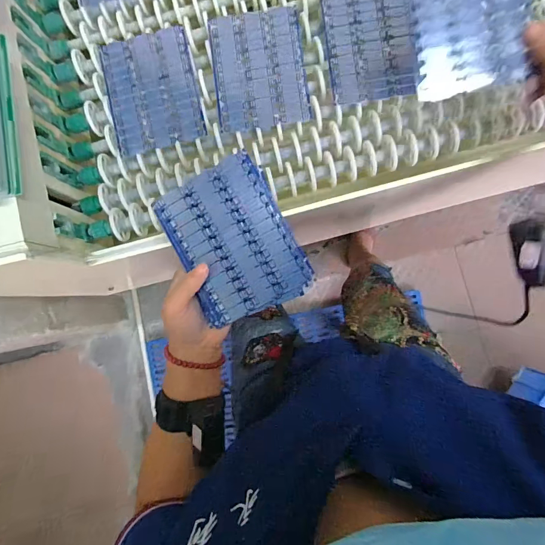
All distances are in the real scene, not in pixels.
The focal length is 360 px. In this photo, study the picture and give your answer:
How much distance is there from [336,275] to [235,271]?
988 mm

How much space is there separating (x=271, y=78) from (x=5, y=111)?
27.5 centimetres

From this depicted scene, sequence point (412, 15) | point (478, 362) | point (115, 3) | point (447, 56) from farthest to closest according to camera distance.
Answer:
point (478, 362) > point (115, 3) > point (412, 15) > point (447, 56)

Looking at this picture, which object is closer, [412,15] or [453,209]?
[412,15]

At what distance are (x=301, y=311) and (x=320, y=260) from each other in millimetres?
209

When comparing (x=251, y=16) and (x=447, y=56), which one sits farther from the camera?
(x=251, y=16)

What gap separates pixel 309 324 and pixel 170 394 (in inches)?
37.35

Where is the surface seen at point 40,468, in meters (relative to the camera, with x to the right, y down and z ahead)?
(-1.139, 0.966, 1.761)

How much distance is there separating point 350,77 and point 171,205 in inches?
10.12

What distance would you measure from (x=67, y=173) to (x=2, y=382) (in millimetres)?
1822

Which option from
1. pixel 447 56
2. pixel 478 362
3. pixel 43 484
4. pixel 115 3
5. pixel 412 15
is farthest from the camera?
pixel 43 484

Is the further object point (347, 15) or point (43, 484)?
point (43, 484)

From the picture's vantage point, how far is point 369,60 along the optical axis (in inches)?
16.46

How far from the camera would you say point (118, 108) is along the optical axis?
431mm

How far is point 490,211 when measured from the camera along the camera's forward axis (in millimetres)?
1210

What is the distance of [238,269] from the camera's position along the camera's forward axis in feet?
1.189

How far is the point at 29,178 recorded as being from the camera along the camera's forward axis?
1.185ft

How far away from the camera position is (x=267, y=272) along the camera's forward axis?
362mm

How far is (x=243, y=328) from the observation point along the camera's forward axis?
0.782 meters

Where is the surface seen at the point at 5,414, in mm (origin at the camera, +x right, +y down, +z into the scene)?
(-1317, 701, 1767)

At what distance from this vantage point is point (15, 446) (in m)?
1.776

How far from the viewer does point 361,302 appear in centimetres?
74.9

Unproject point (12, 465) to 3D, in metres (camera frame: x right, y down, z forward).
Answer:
(-1.298, 0.967, 1.790)
